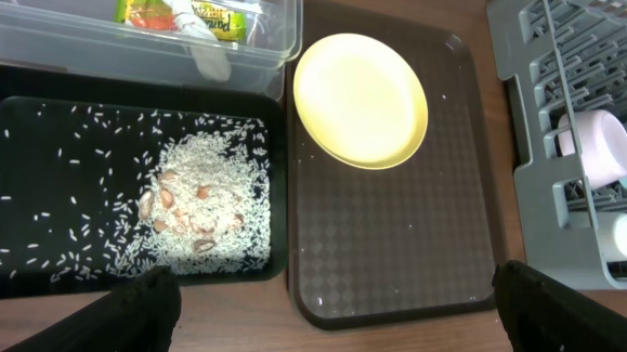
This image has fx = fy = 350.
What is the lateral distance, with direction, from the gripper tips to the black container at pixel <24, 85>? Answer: 27.6 cm left
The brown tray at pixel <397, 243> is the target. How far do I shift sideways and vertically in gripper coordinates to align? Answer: 7.7 cm right, 20.7 cm down
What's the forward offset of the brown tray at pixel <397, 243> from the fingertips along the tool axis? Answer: 26.4 cm
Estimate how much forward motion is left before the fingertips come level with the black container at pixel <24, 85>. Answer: 23.6 cm
